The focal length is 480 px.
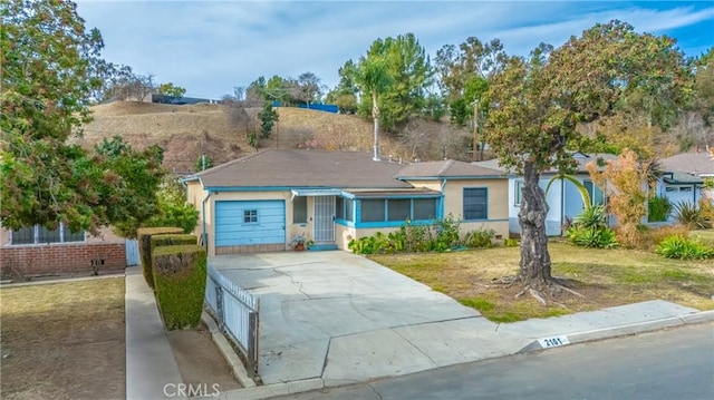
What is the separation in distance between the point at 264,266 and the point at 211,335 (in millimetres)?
6428

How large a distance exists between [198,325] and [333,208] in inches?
419

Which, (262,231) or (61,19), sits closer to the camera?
(61,19)

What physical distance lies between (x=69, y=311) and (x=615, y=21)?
41.6 feet

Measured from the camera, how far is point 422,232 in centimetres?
1788

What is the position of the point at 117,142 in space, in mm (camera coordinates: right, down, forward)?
(-10937, -2651, 21969)

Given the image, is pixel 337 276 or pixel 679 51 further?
pixel 337 276

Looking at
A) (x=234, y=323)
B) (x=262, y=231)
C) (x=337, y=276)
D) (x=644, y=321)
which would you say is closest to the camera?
(x=234, y=323)

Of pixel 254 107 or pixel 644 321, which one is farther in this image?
pixel 254 107

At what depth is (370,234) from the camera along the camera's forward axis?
1759 cm

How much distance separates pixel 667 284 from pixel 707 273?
2.47m

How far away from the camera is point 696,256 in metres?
15.3

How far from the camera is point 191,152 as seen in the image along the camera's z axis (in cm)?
4175

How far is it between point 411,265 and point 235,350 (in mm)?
8251

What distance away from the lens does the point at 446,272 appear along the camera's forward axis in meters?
13.5

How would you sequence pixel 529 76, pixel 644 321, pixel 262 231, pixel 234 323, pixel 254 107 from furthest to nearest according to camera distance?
1. pixel 254 107
2. pixel 262 231
3. pixel 529 76
4. pixel 644 321
5. pixel 234 323

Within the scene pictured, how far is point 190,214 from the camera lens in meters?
16.2

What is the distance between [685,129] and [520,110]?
4494 cm

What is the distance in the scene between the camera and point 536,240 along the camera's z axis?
11.2 meters

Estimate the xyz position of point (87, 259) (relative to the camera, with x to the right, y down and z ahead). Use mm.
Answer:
(-8281, 1817, 14773)

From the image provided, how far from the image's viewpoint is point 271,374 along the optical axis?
6.35 m

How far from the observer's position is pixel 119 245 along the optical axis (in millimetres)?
15031

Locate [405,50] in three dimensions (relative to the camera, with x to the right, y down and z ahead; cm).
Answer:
(512, -1578, 5075)
